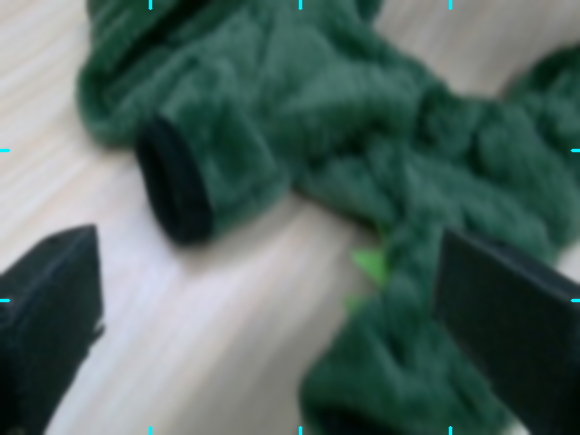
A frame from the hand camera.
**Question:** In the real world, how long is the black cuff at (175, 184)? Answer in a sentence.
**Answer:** The length of the black cuff at (175, 184) is about 1.9 inches.

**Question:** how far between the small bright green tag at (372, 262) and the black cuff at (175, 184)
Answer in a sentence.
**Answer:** Taking depth into account, the small bright green tag at (372, 262) and the black cuff at (175, 184) are 3.3 inches apart.

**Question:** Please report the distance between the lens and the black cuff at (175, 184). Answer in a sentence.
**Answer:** Looking through the camera, the black cuff at (175, 184) is about 6.2 inches away.

